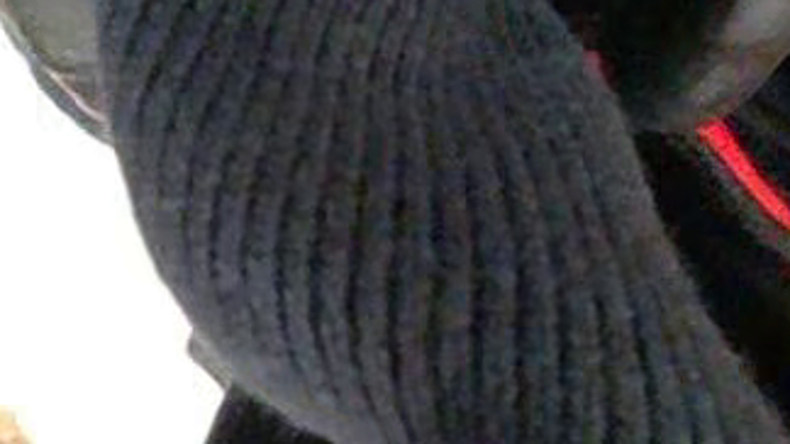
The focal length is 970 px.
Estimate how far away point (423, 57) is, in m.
0.058
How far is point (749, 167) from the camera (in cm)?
10.2
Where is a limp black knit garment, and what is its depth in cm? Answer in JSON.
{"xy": [401, 220], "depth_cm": 5.6}
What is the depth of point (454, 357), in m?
0.055
